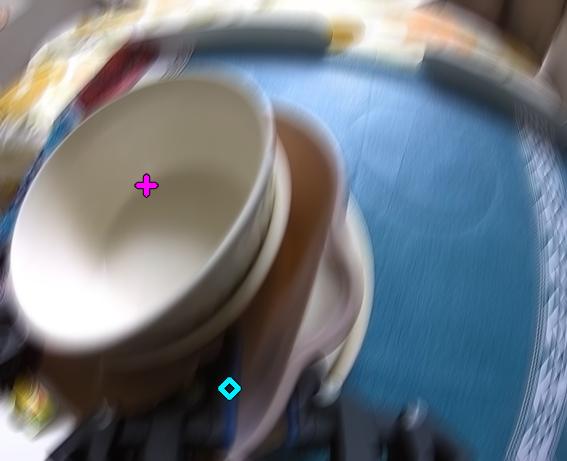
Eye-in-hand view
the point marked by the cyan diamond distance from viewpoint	71 millimetres
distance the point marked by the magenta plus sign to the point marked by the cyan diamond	89 millimetres
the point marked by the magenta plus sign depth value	113 millimetres
